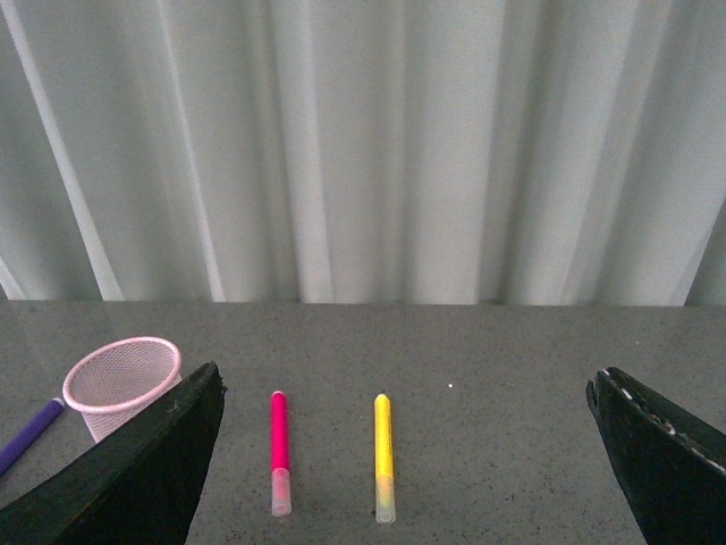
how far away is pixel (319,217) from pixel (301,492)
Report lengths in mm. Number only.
333
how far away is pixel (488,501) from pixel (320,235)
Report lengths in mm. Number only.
372
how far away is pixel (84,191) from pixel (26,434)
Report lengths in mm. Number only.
291
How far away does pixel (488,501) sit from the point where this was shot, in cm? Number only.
37.7
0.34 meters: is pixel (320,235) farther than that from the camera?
yep
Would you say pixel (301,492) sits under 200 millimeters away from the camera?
nope
